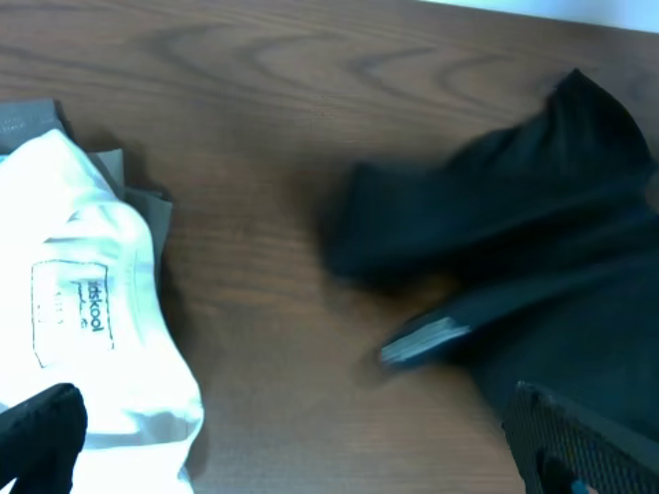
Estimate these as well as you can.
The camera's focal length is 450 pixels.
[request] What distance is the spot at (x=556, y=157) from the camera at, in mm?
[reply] Looks like 481 millimetres.
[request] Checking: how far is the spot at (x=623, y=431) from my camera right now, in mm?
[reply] It's about 73 millimetres away.
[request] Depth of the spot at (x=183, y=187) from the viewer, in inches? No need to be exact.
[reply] It's about 15 inches away.
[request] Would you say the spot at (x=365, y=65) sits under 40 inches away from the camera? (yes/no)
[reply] yes
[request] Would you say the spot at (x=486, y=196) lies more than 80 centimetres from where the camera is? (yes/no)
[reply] no
